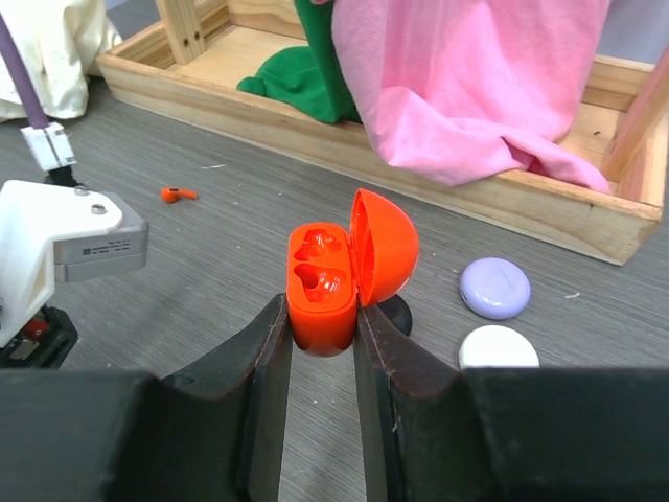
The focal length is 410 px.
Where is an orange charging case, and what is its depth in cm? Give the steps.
Location: (336, 267)
Edge pixels: (290, 323), (395, 206)
Span in pixels = √((395 - 290)² + (323 - 206)²) = 157 px
True span ≈ 4.6 cm
Distance from the camera = focal length × true span / span in pixels = 410 × 4.6 / 157 = 12.0 cm
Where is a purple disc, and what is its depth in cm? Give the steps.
Location: (496, 288)
Edge pixels: (460, 288), (530, 288)
Span in pixels = 530 - 460 = 70 px
True span ≈ 4.8 cm
Distance from the camera = focal length × true span / span in pixels = 410 × 4.8 / 70 = 28.1 cm
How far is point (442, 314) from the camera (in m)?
0.302
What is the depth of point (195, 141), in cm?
44.2
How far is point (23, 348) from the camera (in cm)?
16.8
